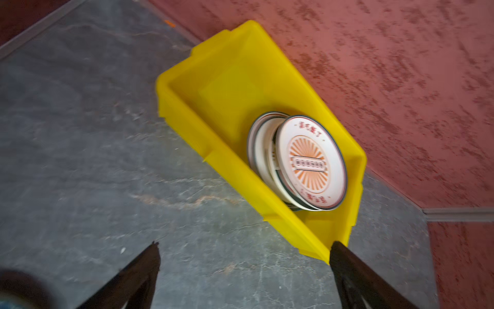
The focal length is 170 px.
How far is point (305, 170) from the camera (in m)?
0.327
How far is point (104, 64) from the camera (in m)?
0.281
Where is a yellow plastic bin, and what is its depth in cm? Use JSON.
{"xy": [237, 79], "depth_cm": 39.2}
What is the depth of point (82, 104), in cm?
25.3
